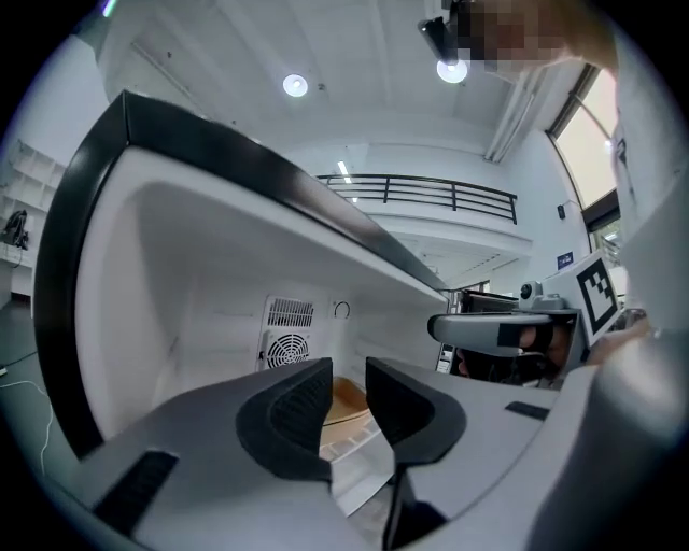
Please compare the point at (462, 281) and the point at (280, 223) and say which is nearer to the camera.
(a) the point at (280, 223)
(b) the point at (462, 281)
Answer:
(a)
Please compare the point at (312, 305) and the point at (486, 235) and say which is nearer to the camera.
(a) the point at (312, 305)
(b) the point at (486, 235)
Answer:
(a)
Please compare the point at (419, 132) and the point at (364, 269) and say which is nearer to the camera.
(a) the point at (364, 269)
(b) the point at (419, 132)
Answer:
(a)
Find the depth of the point at (437, 244).
(a) 429 cm
(b) 101 cm
(c) 265 cm
(d) 164 cm
Answer:
(c)
